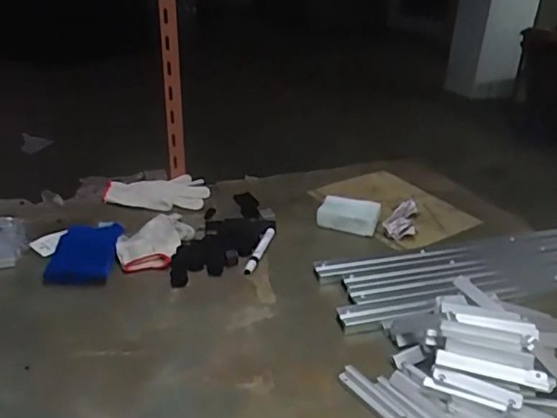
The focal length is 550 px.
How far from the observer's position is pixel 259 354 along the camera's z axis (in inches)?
29.84

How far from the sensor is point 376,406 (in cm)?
66.0

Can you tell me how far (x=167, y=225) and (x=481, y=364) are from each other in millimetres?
585

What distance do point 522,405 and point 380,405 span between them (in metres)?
0.16

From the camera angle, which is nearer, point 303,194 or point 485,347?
point 485,347

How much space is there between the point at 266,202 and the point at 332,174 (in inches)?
7.54

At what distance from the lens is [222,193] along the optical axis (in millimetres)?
1183

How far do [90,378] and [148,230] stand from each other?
329mm

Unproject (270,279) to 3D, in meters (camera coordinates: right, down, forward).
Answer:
(-0.013, 0.117, 0.909)

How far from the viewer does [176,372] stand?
714 mm

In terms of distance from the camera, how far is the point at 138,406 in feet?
2.18

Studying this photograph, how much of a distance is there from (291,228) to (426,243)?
0.839 ft

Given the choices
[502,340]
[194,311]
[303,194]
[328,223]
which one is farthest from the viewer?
[303,194]

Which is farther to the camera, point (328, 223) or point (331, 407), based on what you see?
point (328, 223)

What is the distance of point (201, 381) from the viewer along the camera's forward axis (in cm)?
70.2

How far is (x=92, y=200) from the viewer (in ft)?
3.72

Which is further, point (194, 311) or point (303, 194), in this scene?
point (303, 194)

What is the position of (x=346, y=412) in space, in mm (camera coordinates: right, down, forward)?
(83, 248, 667)

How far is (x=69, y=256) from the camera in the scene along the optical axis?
37.48 inches

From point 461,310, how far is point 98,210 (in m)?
0.70

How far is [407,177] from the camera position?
1320 mm

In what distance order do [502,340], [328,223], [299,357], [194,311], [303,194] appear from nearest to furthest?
[502,340]
[299,357]
[194,311]
[328,223]
[303,194]

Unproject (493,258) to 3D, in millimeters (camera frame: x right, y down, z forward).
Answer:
(370, 85, 944)
